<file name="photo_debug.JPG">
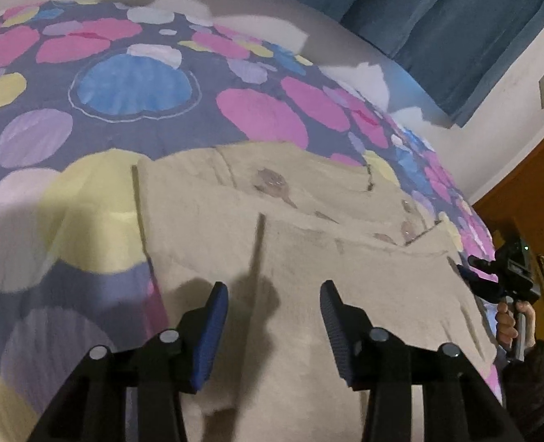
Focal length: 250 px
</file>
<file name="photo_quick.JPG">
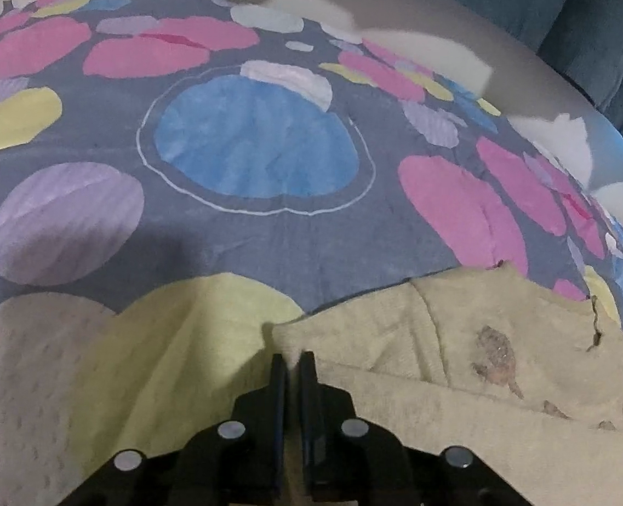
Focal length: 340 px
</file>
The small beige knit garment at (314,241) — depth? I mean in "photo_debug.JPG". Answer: Roughly 19.3 cm.
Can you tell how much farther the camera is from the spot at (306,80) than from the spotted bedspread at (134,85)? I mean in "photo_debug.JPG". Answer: Roughly 26.1 cm.
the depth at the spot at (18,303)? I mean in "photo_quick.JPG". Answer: Roughly 8.4 cm.
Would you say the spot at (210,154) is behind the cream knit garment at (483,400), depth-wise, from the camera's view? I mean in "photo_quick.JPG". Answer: Yes.
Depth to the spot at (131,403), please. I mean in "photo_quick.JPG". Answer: Roughly 8.5 cm.
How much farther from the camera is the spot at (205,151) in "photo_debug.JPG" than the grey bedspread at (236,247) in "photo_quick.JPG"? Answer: 6.5 cm.
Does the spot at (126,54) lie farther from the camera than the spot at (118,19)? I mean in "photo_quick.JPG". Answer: No.
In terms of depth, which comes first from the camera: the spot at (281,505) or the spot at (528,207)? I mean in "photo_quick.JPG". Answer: The spot at (281,505).
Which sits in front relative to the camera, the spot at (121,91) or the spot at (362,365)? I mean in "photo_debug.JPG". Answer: The spot at (362,365).
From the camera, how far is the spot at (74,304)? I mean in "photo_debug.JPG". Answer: Roughly 9.1 cm.
